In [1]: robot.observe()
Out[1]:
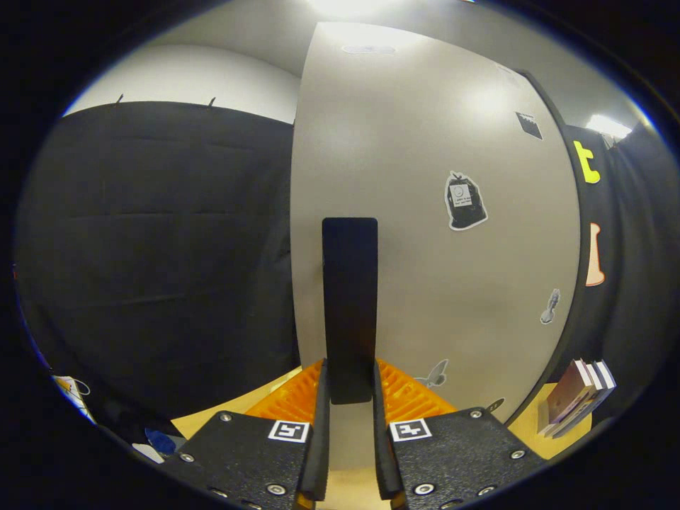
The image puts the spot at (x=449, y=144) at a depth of 14 cm.
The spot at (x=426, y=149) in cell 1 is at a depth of 14 cm.
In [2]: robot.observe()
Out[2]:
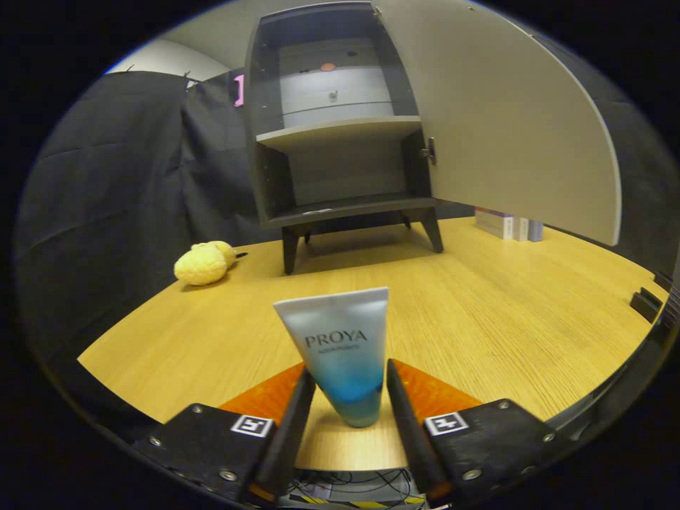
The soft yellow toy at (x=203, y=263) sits 46 cm from the camera.
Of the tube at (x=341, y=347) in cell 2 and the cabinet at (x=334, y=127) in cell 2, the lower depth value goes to the tube.
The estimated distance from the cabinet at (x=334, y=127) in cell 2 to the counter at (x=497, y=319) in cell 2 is 44 cm.
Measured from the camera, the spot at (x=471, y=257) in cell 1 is 15 cm away.
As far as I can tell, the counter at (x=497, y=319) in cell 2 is 22 cm from the camera.
